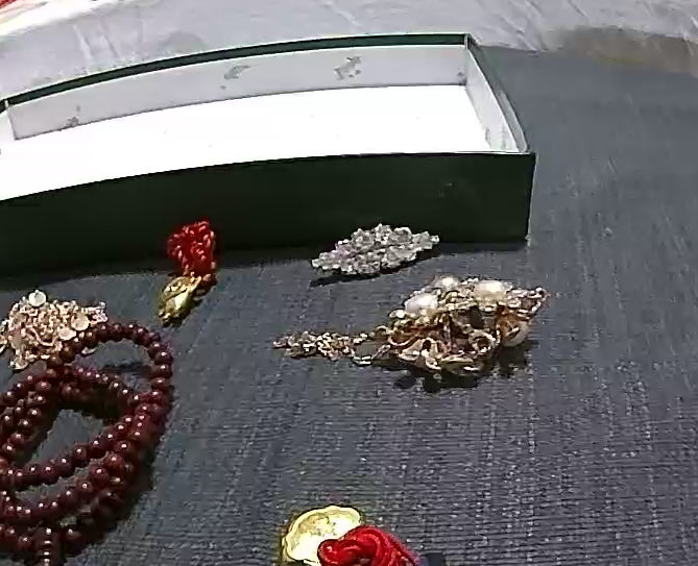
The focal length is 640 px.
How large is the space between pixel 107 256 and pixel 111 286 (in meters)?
0.017

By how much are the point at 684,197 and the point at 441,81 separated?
187 mm

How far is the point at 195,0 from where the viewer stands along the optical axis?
62.9 centimetres

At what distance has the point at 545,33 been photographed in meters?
0.578

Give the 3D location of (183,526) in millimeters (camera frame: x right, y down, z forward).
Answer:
(-39, 55, 138)

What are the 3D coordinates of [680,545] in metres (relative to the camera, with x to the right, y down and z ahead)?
(0.075, 0.055, 0.120)

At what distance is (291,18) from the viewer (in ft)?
2.024

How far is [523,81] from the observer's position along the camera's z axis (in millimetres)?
420

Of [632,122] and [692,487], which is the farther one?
[632,122]

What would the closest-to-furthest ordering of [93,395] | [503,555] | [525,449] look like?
[503,555] < [525,449] < [93,395]

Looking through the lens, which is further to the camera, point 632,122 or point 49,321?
point 632,122

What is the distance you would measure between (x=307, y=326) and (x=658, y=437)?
108 millimetres

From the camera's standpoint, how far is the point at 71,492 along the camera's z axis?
13.3 cm

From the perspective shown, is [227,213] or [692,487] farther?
[227,213]

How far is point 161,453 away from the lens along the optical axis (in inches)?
6.23

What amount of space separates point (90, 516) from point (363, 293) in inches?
4.39

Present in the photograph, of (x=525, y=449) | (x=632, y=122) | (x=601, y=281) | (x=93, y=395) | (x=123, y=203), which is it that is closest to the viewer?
(x=525, y=449)

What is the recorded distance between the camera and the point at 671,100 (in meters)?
0.389

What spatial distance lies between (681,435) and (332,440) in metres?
0.092

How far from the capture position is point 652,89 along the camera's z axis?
41.7 cm

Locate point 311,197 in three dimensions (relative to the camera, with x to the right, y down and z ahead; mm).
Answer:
(-13, -30, 225)

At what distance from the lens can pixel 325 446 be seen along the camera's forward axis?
155 mm

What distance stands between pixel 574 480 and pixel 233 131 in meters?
0.281
